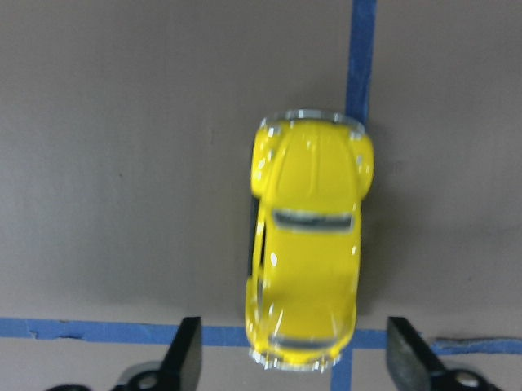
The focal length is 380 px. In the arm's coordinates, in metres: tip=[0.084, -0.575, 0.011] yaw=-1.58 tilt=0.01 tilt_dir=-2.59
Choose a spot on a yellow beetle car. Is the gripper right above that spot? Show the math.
Yellow beetle car: at (312, 155)
Where the gripper would land: (292, 332)
Error right in the image ≈ 0.007 m
Error up in the image ≈ 0.074 m
Image right, in the arm's axes = (cos(yaw), sin(yaw)) = (cos(-1.58), sin(-1.58)) = (-0.009, -1.000)
Image up, in the arm's axes = (-sin(yaw), cos(yaw)) = (1.000, -0.009)
Move = error right · image right + error up · image up = 0.007 · (-0.009, -1.000) + 0.074 · (1.000, -0.009) = (0.074, -0.008) m
New position = tip + move = (0.084, -0.575) + (0.074, -0.008) = (0.158, -0.583) m
Length of the move = √(0.074² + (-0.008)²) = 0.074 m
Lined up (within 0.02 m)? 0.074 ≥ 0.02, so no
